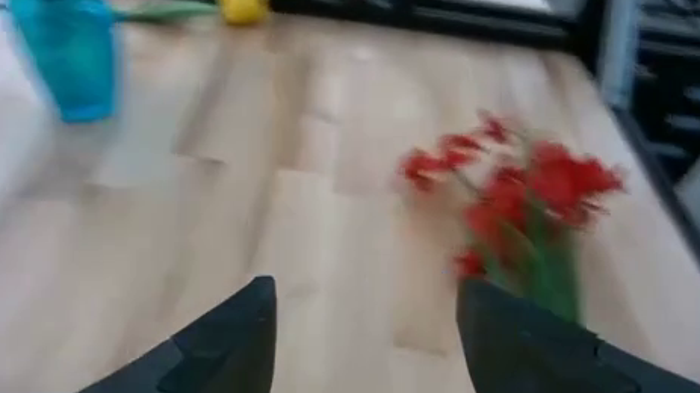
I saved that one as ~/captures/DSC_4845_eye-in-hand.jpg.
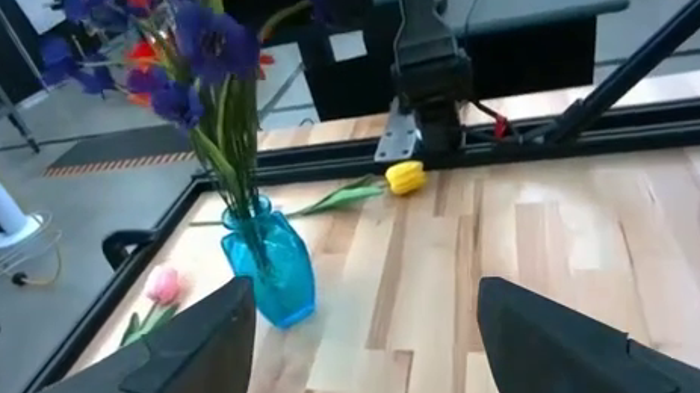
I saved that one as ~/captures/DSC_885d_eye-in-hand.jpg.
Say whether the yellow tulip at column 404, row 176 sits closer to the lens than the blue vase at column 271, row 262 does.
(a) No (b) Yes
(a) No
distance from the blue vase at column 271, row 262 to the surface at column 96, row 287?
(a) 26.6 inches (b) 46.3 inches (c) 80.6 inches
(c) 80.6 inches
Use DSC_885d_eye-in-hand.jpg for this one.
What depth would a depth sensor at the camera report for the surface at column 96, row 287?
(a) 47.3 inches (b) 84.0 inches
(b) 84.0 inches
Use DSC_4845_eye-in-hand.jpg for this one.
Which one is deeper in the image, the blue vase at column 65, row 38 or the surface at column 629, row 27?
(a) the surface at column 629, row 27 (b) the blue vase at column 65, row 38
(a) the surface at column 629, row 27
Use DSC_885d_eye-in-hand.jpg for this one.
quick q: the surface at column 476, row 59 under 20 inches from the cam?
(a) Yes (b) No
(b) No
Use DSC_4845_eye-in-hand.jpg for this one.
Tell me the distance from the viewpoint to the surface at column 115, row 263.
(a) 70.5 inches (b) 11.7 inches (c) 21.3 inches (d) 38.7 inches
(b) 11.7 inches
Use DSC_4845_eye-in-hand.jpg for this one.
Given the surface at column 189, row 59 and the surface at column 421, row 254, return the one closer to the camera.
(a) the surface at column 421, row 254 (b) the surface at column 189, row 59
(a) the surface at column 421, row 254
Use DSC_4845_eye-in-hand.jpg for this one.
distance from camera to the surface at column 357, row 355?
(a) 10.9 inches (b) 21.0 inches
(a) 10.9 inches
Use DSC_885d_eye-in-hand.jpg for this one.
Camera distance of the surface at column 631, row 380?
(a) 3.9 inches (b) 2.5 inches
(b) 2.5 inches
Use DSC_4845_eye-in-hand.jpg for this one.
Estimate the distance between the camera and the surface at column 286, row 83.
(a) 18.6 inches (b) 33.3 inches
(a) 18.6 inches
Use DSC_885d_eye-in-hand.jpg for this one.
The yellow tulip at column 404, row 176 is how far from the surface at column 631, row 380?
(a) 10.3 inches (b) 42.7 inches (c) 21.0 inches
(c) 21.0 inches
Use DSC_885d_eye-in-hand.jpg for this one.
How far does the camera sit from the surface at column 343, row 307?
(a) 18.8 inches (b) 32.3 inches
(a) 18.8 inches
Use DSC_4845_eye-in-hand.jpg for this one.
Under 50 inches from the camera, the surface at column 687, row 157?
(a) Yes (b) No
(a) Yes
